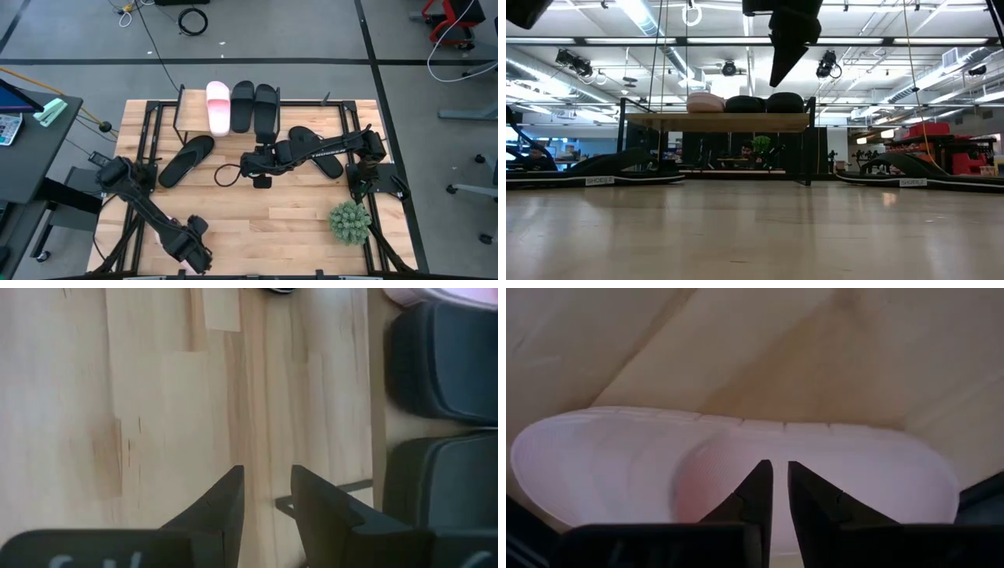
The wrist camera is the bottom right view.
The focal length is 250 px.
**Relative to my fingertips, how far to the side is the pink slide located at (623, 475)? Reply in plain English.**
The sideways correction needed to align the end effector with the pink slide located at (623, 475) is 9.8 cm left.

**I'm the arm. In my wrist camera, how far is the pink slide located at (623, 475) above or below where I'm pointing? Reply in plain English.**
Measured in the wrist cam image, the pink slide located at (623, 475)'s vertical distance from the end effector's aim line is 2.9 cm down.

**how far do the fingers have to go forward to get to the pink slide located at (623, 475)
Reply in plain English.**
Along where the gripper points, the separation between its tips and the pink slide located at (623, 475) is 4.8 cm.

